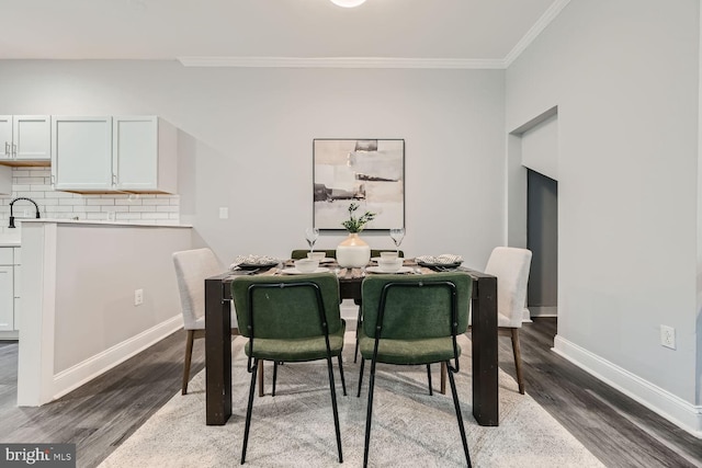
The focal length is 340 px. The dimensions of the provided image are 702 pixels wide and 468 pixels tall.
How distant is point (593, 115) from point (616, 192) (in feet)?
1.93

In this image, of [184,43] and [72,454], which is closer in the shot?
[72,454]

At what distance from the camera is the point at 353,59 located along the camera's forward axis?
355 cm

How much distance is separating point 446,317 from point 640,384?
141cm

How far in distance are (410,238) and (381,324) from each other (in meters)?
2.30

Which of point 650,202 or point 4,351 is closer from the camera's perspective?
point 650,202

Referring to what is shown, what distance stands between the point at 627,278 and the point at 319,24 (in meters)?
2.99

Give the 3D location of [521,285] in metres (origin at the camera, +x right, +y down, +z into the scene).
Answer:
(0.97, 0.29, 1.92)

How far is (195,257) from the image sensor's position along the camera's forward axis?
82.3 inches

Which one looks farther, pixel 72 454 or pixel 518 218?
pixel 518 218

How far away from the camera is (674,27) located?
1.72 m

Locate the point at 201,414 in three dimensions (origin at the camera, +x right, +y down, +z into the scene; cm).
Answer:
(-78, 94, 176)

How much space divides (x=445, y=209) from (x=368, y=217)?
172cm

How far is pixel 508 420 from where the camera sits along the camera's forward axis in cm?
170

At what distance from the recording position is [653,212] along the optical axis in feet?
6.04

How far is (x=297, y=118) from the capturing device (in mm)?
3604

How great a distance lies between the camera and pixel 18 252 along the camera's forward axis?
2.88 meters

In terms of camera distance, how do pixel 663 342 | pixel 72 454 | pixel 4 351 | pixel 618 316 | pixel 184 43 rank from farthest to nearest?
pixel 184 43 > pixel 4 351 > pixel 618 316 > pixel 663 342 > pixel 72 454

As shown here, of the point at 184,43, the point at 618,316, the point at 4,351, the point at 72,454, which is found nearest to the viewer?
the point at 72,454

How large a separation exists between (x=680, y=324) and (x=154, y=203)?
4.25 meters

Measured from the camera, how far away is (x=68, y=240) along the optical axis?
6.75ft

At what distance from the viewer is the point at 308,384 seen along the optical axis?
6.95ft

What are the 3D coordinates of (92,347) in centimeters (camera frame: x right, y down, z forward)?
(-172, 76, 226)
